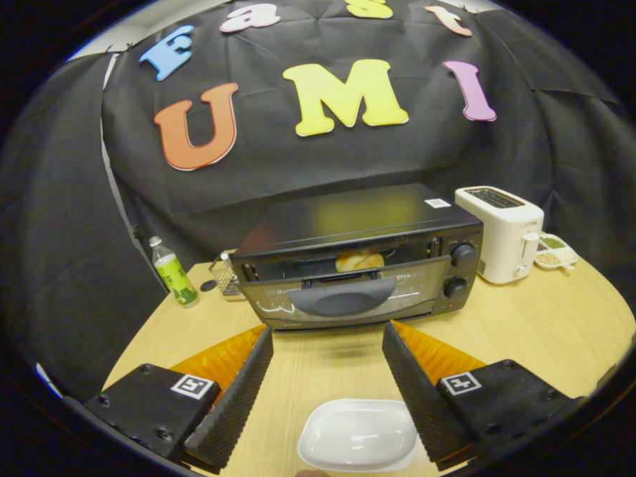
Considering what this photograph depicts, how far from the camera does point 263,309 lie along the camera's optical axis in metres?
0.28

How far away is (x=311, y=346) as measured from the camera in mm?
326

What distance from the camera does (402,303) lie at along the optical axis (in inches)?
10.32

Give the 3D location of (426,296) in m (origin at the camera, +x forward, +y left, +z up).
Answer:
(0.256, -0.133, -0.081)

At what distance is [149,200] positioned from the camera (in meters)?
0.65

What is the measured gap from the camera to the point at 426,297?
25.8cm

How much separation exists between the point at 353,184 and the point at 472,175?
1.368 ft

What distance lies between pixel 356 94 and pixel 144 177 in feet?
2.48

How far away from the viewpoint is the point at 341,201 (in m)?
0.40

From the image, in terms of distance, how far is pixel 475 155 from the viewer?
23.42 inches

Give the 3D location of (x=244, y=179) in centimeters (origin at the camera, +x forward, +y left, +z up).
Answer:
(63.7, 21.5, 19.9)

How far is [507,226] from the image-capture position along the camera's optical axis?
0.28m

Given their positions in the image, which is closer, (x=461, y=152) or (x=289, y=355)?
(x=289, y=355)

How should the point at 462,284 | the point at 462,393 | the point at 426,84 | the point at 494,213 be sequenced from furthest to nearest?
the point at 426,84 > the point at 494,213 > the point at 462,284 > the point at 462,393

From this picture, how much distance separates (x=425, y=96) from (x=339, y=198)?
537mm

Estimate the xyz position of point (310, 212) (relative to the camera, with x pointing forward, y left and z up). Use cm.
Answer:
(36.7, 1.2, 4.7)

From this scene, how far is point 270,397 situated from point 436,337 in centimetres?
26.2

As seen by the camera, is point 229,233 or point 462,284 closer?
point 462,284

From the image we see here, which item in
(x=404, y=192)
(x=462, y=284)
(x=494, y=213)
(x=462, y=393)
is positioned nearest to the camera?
(x=462, y=393)

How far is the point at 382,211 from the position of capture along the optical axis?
0.31 m

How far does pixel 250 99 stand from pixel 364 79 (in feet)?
1.17

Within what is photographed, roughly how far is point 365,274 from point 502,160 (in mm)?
800

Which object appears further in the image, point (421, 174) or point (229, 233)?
point (229, 233)
